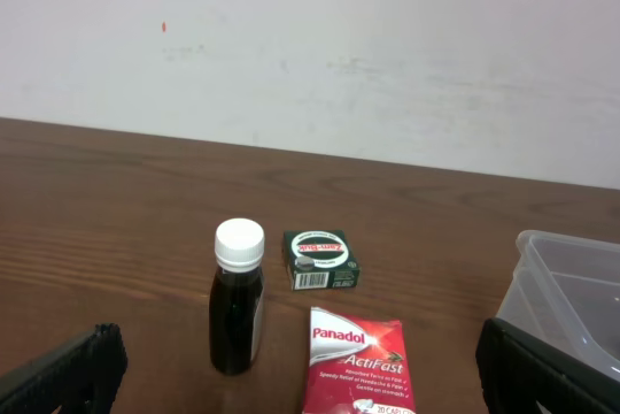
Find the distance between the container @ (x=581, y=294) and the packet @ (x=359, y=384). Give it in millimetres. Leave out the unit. 221
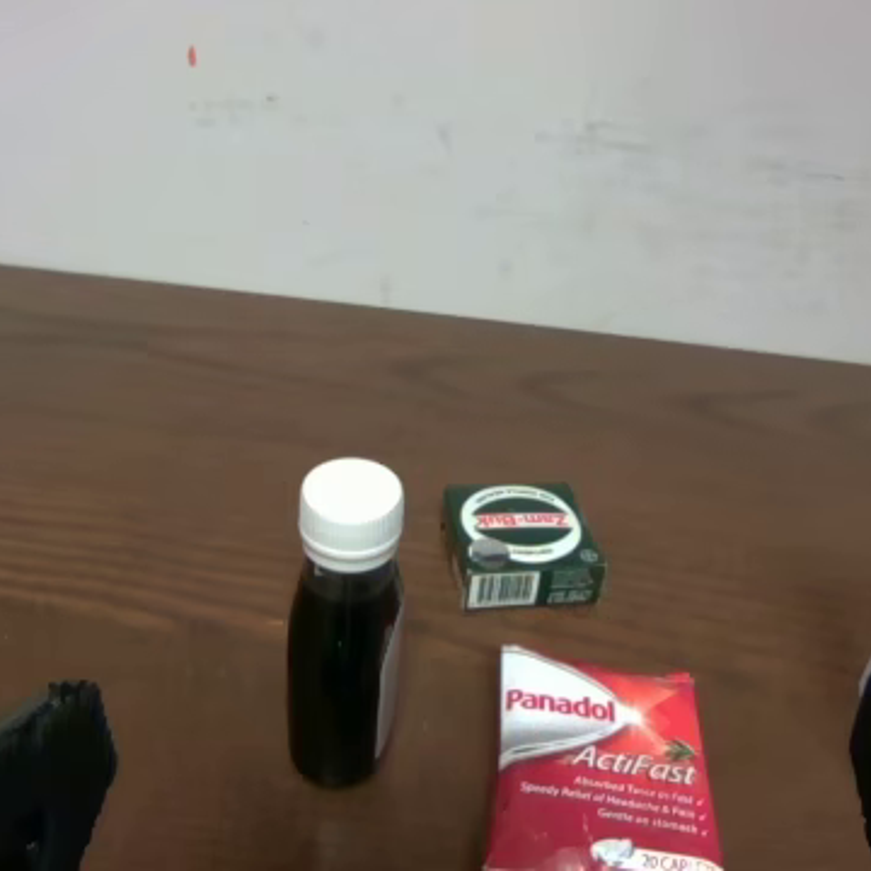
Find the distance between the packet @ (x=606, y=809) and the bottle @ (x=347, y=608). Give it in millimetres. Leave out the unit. 98
